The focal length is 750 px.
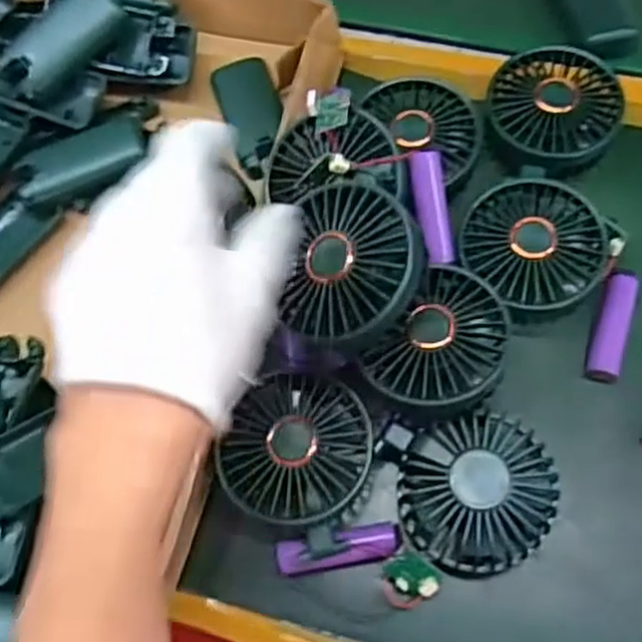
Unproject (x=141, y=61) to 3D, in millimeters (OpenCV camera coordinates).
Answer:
(-128, -186, 540)

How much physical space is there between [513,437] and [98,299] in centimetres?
23.7

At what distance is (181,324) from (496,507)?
20.6 centimetres

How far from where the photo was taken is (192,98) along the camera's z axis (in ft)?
1.818

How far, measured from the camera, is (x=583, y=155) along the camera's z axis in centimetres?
47.1

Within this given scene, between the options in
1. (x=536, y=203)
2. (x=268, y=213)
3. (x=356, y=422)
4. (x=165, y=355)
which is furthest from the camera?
(x=536, y=203)

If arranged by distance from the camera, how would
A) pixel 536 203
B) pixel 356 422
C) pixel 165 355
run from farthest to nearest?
pixel 536 203, pixel 356 422, pixel 165 355

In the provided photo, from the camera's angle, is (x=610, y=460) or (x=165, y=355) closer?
(x=165, y=355)

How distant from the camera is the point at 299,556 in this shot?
409 millimetres

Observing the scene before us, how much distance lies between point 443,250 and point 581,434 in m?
0.142

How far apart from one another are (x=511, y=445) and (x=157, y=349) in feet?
0.706

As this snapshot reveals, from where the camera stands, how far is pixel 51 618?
0.277 metres

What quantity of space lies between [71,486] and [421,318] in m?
0.207

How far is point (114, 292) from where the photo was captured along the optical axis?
28.7 cm

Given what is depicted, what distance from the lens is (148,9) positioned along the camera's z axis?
532 millimetres

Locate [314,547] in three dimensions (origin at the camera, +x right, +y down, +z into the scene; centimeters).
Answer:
(-0.3, 12.2, 40.8)

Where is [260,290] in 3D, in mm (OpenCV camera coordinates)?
(-24, -12, 296)

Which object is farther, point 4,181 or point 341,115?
point 4,181

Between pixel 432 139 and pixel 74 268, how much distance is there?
270mm

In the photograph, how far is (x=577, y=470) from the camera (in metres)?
0.444

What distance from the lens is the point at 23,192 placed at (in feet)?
1.673

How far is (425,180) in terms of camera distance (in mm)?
433
